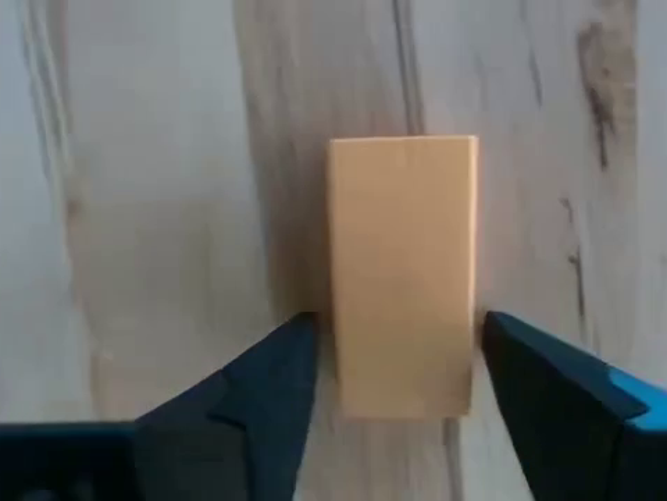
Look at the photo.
Question: Can you estimate how far the surface at <616, 475> is from the pale wood brick near <402, 265>?
A. 5.1 centimeters B. 2.5 centimeters C. 3.6 centimeters
Answer: A. 5.1 centimeters

Question: Please tell me the depth of the pale wood brick near <402, 265> as seen from the camera.
A. 9.4 centimeters B. 14.6 centimeters
Answer: A. 9.4 centimeters

Question: Need depth of the surface at <616, 475> from the camera.
A. 5.8 centimeters B. 3.0 centimeters C. 1.5 centimeters
Answer: A. 5.8 centimeters

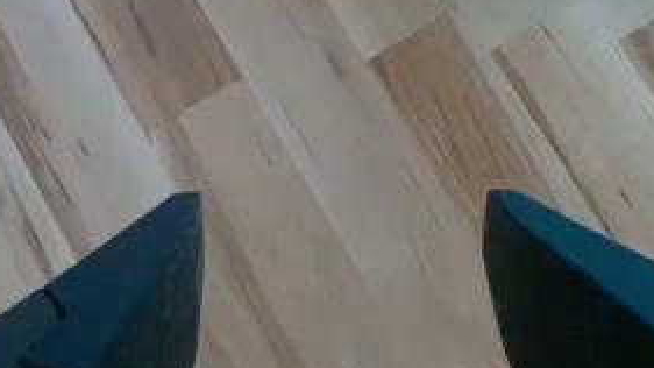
Question: Can you estimate how far the surface at <10, 252> is from the surface at <608, 266>?
A. 24.2 centimeters B. 11.3 centimeters
Answer: A. 24.2 centimeters

Question: Please tell me the depth of the surface at <608, 266> as seen from the camera.
A. 27.3 centimeters B. 15.1 centimeters C. 8.4 centimeters
Answer: C. 8.4 centimeters

Question: Need depth of the surface at <10, 252> from the camera.
A. 27.5 centimeters B. 4.2 centimeters C. 7.8 centimeters D. 14.7 centimeters
Answer: A. 27.5 centimeters

